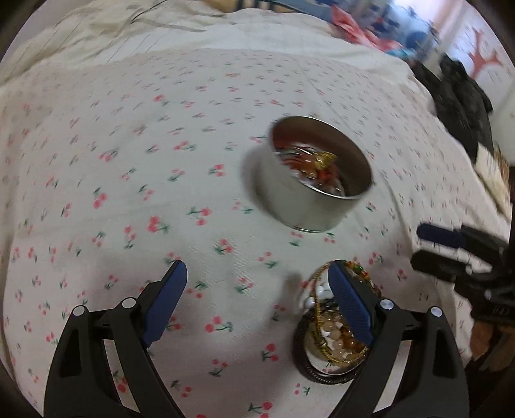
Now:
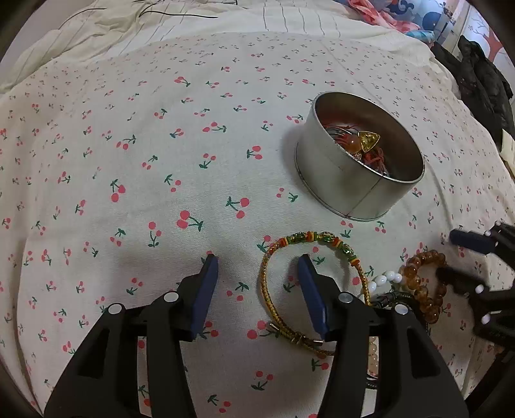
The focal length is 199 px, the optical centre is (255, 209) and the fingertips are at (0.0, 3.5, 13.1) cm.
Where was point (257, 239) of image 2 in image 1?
[215, 243]
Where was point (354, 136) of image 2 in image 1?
[311, 156]
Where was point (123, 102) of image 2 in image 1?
[108, 114]
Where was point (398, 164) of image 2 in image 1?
[352, 180]
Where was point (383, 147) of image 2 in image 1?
[339, 165]
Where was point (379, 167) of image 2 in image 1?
[334, 183]
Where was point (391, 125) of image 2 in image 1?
[347, 145]
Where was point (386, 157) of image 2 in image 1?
[341, 174]
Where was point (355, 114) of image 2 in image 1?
[314, 136]
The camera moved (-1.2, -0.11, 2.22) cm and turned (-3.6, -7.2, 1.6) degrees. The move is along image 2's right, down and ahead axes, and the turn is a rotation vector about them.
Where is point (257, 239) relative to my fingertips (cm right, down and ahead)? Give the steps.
Match in image 1: (215, 243)
Lens distortion: too large to triangulate
Estimated depth: about 12.2 cm
Right of the camera = (x - centre x) * depth / focal length = (257 - 255) * 12.2 / 199 = 0.1 cm
Down from the camera = (y - centre y) * depth / focal length = (239 - 209) * 12.2 / 199 = 1.8 cm
Offset = (right, down, depth) - fingertips = (0.1, 1.8, 12.2) - (0.0, 3.5, 13.1) = (0.1, -1.7, -0.9) cm
Between the fingers? maybe
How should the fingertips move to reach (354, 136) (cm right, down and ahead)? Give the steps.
Match in image 1: (311, 156)
Lens distortion: too large to triangulate
Estimated depth: about 15.4 cm
Right of the camera: about 8.9 cm
Down from the camera: about -6.5 cm
Offset = (right, down, depth) - fingertips = (8.9, -6.5, 15.4) - (0.0, 3.5, 13.1) = (8.9, -10.0, 2.3) cm
Between the fingers? no
